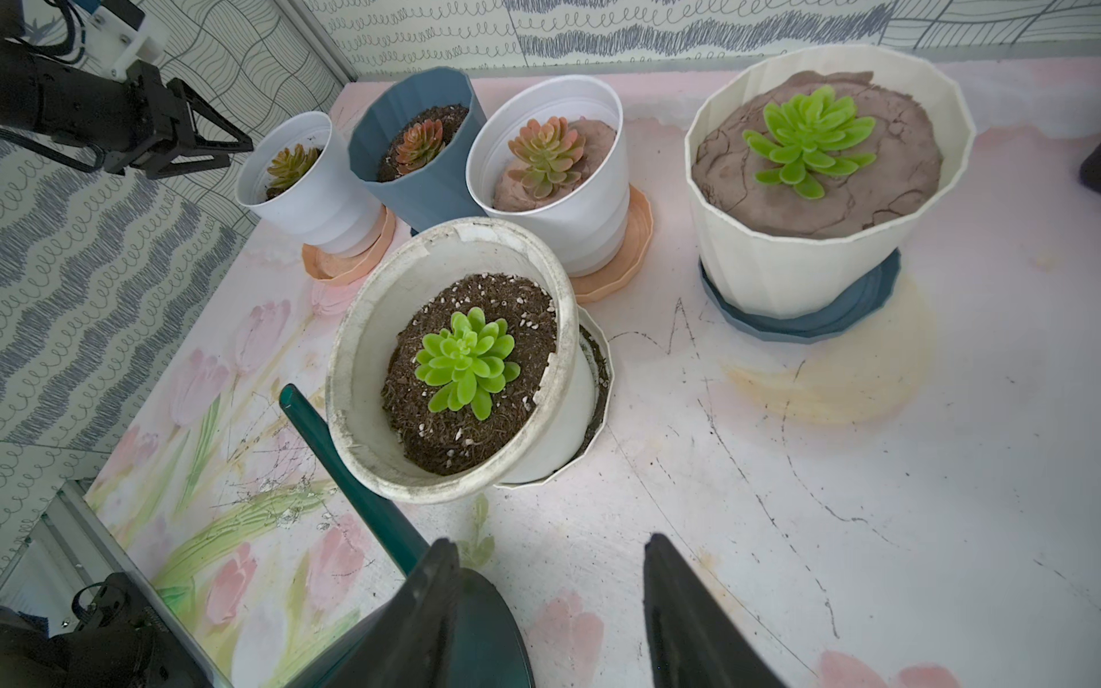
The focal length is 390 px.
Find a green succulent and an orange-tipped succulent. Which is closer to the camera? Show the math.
Green succulent: pixel (460, 359), depth ≈ 23.3 cm
Orange-tipped succulent: pixel (548, 147), depth ≈ 29.1 cm
Depths: 23.3 < 29.1
Closer to the camera: green succulent
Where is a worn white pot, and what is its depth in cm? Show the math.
Pixel: (464, 247)
Opposite edges: (326, 391), (578, 329)
Apparent size = sqrt((578 - 326)^2 + (391 - 329)^2) = 260 px
Actual size ≈ 16.2 cm
Distance = focal length * actual size / apparent size = 390 * 16.2 / 260 = 24.3 cm
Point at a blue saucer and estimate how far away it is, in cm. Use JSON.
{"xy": [862, 299], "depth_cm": 28.1}
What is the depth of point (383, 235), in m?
0.490
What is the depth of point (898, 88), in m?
0.226
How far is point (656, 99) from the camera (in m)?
0.435
